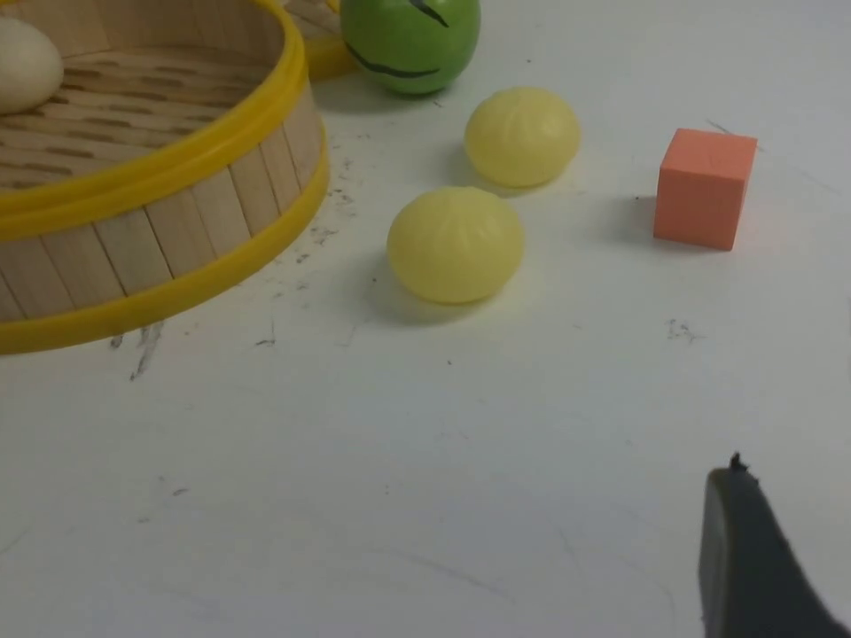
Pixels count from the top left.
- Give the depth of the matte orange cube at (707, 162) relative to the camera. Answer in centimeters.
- 32.7 cm.
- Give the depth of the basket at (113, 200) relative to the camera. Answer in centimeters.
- 28.7 cm.
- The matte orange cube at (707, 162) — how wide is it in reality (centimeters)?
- 3.4 cm.
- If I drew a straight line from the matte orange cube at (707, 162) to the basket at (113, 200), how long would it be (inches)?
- 8.9 in.
